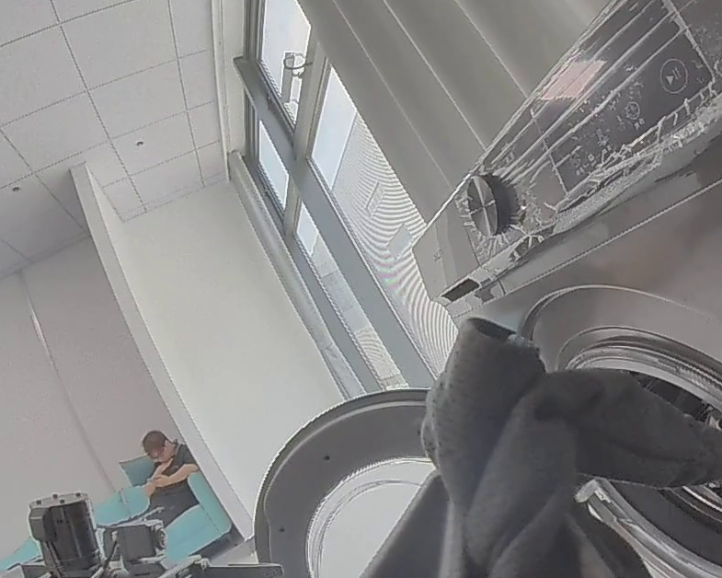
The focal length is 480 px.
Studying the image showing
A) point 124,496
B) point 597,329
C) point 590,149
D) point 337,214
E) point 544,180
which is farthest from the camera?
point 124,496

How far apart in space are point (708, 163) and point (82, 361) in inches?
179.43

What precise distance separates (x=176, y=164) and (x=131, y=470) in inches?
96.73

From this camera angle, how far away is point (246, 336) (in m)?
4.09

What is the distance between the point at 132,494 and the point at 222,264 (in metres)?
2.00

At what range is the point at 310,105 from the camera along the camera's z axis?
251.2cm

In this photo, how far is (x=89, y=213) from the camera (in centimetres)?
329.8

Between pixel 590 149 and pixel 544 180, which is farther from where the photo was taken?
pixel 544 180

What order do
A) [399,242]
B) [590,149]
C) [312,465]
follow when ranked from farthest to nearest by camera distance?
[399,242] > [312,465] > [590,149]

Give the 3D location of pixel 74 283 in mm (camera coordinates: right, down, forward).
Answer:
(-2502, 17, 4040)

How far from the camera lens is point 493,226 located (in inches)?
16.43

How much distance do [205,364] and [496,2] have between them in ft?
12.12

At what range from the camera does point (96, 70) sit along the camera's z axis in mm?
2575

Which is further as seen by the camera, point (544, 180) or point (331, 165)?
point (331, 165)

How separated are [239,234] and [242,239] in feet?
0.20

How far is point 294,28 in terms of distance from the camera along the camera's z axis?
226.1cm

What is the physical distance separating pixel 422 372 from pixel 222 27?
247.1 cm

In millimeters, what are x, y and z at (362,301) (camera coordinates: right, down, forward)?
(10, 77, 3027)

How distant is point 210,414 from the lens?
12.554 feet

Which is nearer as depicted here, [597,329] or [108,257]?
[597,329]

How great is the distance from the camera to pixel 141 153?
3548 mm

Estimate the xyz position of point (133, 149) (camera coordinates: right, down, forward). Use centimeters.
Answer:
(-175.2, -98.7, 347.5)

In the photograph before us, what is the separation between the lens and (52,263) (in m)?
4.05
